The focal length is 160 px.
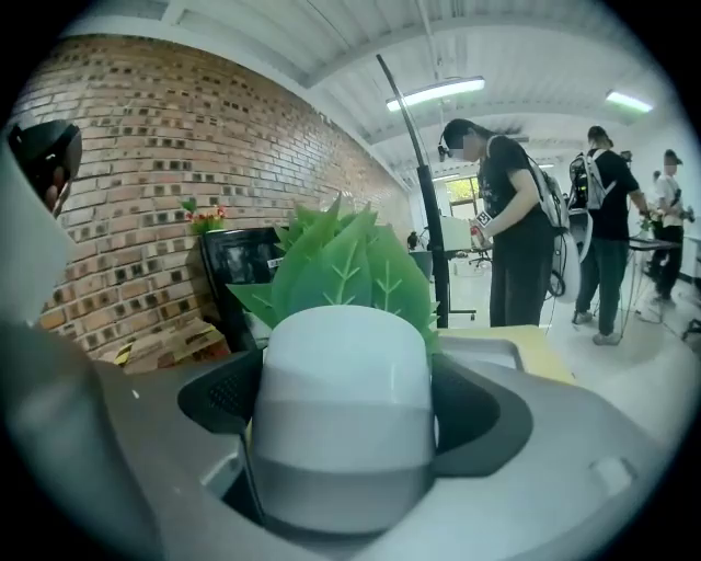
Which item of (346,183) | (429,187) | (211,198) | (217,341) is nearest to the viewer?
(217,341)

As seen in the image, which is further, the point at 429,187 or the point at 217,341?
the point at 429,187

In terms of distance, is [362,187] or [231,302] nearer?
[231,302]

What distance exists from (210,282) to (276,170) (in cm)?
100.1

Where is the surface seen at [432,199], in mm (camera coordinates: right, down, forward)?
(249, -233, 449)

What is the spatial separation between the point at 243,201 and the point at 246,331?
0.756 m

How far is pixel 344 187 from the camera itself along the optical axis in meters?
1.765

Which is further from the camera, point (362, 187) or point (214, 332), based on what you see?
point (362, 187)

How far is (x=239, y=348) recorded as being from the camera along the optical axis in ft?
1.159

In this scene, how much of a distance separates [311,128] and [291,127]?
1.050ft

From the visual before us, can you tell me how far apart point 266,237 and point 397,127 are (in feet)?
12.235

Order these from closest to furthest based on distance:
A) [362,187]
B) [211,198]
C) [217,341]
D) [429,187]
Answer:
[217,341]
[429,187]
[211,198]
[362,187]

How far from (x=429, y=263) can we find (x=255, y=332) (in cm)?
281.1

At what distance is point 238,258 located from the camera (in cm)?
36.8

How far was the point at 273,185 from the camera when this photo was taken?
946 millimetres

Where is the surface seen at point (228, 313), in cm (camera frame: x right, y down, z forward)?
(-29.3, 9.1, 33.8)

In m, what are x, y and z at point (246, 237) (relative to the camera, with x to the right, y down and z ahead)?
(-0.275, -0.103, 0.391)

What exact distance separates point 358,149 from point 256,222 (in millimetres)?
2374

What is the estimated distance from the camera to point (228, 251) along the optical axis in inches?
13.61

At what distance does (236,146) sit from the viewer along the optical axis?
69.3 centimetres

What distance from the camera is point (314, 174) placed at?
52.04 inches

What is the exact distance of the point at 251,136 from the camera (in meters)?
0.771

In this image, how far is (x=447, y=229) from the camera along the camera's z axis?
18.87 inches
